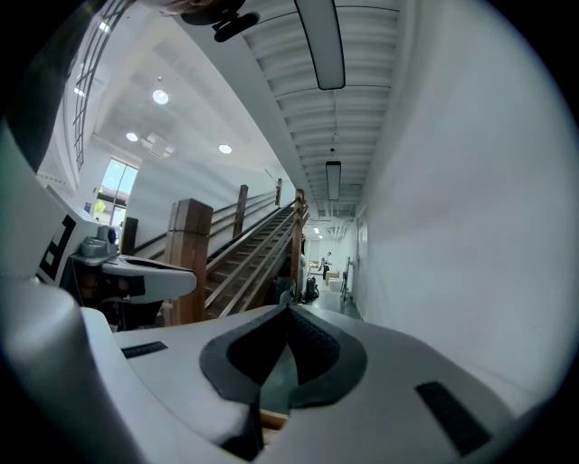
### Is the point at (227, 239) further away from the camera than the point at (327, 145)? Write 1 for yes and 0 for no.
1

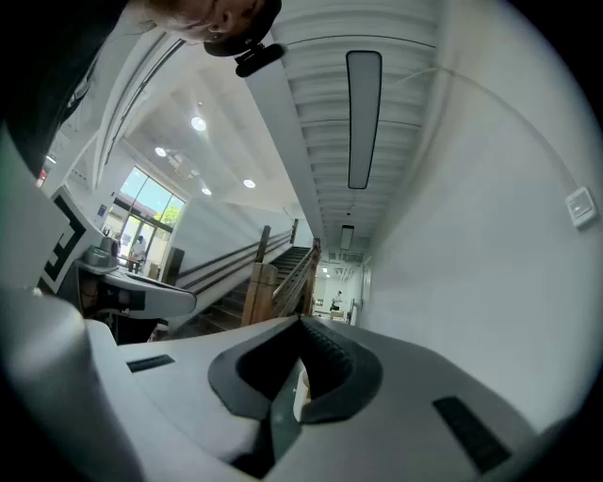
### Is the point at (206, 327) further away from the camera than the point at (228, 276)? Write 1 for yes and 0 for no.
0

